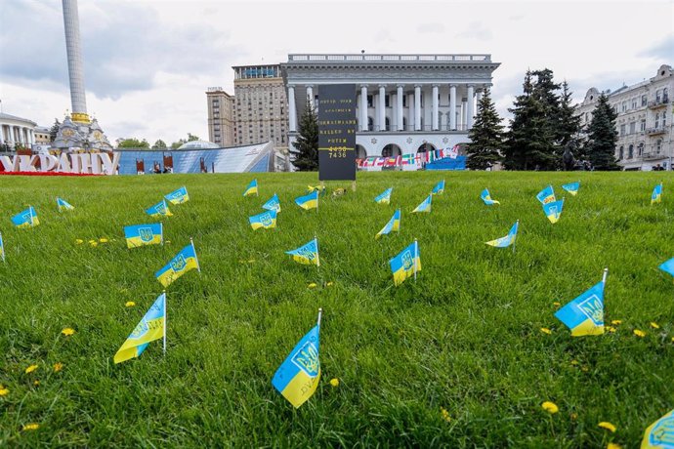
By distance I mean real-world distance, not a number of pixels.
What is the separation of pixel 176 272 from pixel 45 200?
15.9ft

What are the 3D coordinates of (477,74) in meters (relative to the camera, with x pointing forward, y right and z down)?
(50.72, 19.86, -21.24)

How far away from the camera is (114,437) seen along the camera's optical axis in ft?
4.66

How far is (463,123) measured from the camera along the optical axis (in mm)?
55094

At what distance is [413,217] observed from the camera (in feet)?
13.4

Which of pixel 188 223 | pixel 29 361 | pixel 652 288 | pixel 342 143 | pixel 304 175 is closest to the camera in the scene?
pixel 29 361

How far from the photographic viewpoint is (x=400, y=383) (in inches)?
63.0

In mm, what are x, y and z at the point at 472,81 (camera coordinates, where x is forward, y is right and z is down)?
(50844, 19212, -20322)

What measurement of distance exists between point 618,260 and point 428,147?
5119 centimetres

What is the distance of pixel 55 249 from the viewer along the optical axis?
11.0ft

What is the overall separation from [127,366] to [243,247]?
1.64m

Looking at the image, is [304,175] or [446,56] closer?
[304,175]

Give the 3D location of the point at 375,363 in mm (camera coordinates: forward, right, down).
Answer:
(1696, 183, 659)

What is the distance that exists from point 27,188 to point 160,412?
29.4 ft

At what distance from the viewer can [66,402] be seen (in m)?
1.57

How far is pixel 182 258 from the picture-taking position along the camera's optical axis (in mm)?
2445

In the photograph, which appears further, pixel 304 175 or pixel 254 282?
pixel 304 175

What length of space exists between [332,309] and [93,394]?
4.04 feet

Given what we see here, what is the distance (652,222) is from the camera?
3.65 metres

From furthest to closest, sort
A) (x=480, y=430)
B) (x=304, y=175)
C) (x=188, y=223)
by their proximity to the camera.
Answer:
(x=304, y=175)
(x=188, y=223)
(x=480, y=430)

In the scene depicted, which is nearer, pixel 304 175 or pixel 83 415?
pixel 83 415

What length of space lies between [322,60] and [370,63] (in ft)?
21.6

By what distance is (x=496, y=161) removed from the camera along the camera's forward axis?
89.0 feet
